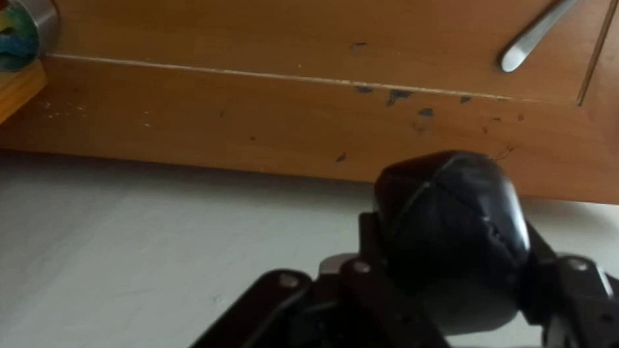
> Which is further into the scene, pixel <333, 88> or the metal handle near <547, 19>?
Pixel <333, 88>.
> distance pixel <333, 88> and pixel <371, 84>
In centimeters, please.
Roughly 2.7 centimeters.
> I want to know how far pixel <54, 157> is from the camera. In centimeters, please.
Roughly 42.6 centimeters.
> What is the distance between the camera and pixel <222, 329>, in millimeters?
Roughly 102 millimeters.
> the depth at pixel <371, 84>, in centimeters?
Roughly 33.7 centimeters.
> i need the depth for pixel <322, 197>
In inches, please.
Roughly 15.4 inches.
